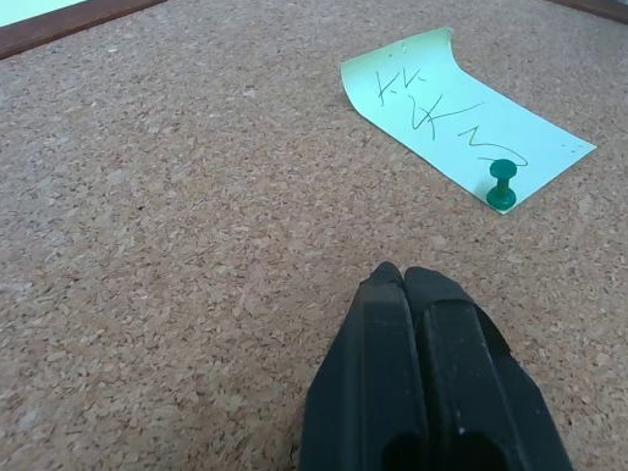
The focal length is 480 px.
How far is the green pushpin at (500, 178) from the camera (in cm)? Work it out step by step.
Physical span ~ 1.4 cm
Edges: (500, 159), (500, 210)
Span in pixels = 210 - 159 = 51 px
Distance = focal length * physical span / span in pixels = 480 * 1.4 / 51 = 13.2 cm
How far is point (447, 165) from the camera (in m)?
0.143
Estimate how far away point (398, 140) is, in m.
0.149
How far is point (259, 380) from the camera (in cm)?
9.3
